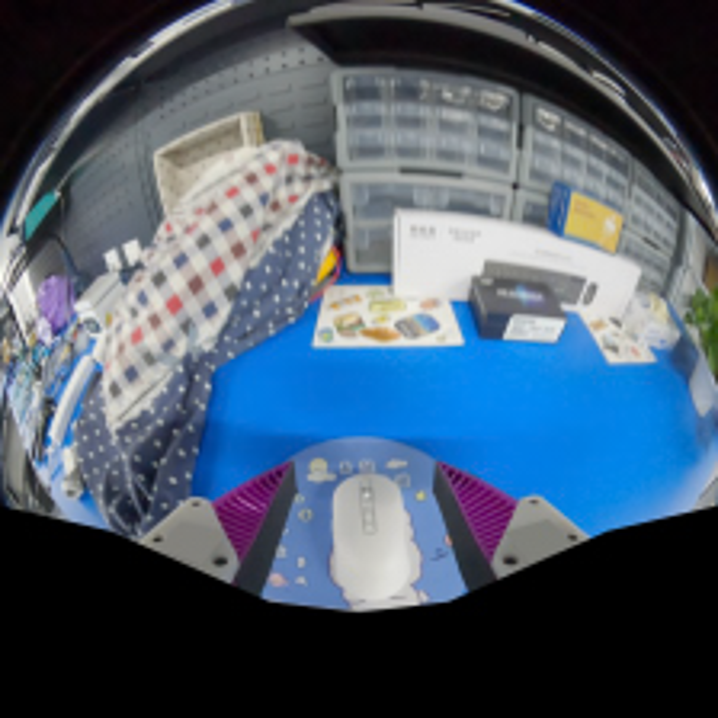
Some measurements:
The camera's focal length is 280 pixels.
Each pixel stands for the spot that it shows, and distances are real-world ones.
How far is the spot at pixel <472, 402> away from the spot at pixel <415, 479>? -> ~0.119m.
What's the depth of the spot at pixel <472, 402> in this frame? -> ~0.308m.
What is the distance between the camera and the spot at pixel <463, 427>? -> ~0.286m.
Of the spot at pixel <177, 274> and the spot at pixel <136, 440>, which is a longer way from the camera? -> The spot at pixel <177, 274>.
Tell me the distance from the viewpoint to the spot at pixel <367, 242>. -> ~0.447m.
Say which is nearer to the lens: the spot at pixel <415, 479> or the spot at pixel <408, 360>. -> The spot at pixel <415, 479>.
